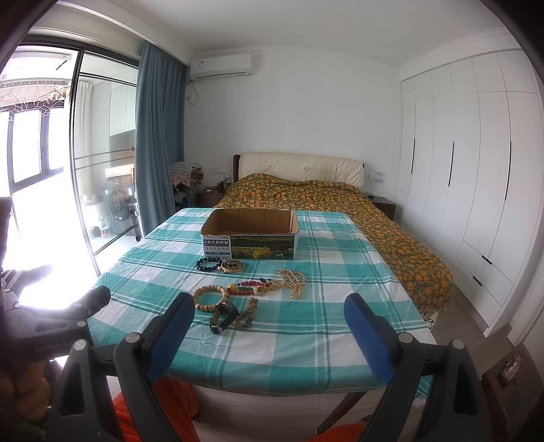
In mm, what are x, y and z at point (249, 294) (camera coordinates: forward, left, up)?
(473, 44, -137)

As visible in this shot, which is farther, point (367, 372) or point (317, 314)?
point (317, 314)

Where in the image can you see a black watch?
[224,316]

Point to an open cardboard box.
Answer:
(250, 234)

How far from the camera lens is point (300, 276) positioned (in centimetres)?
54.1

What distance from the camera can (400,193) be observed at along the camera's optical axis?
2.591 metres

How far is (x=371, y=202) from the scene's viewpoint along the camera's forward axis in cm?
228.3

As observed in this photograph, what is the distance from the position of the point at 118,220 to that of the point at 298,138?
2679 millimetres

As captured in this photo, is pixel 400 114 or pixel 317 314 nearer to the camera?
pixel 317 314

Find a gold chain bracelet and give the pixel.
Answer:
(233, 265)

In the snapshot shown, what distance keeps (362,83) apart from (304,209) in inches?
83.32

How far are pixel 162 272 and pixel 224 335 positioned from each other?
298 millimetres

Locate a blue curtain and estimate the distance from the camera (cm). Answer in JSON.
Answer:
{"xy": [157, 135], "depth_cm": 178.9}

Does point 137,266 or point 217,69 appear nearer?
point 137,266

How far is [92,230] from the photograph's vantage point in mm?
2346

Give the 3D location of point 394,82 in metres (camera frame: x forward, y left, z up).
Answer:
(2.027, -1.858, 2.254)

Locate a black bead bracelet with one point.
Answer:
(208,263)

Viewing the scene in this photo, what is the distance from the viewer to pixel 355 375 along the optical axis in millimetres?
270

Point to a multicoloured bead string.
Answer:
(250, 285)

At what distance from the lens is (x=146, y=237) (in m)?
0.732

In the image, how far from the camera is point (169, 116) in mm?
2104

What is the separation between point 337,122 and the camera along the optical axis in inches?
94.89

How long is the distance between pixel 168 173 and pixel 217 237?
1.873 meters
